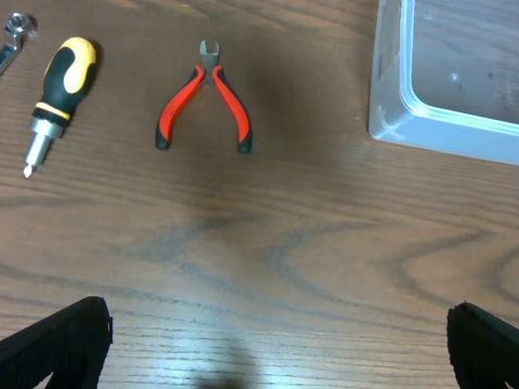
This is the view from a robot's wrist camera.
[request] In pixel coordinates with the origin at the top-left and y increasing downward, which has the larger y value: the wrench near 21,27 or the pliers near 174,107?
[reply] the pliers
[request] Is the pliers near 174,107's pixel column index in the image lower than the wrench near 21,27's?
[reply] no
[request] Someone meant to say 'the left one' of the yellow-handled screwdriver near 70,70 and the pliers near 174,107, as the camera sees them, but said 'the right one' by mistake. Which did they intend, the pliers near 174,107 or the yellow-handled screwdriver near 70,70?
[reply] the yellow-handled screwdriver
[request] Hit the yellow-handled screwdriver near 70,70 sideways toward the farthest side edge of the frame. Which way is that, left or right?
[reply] right
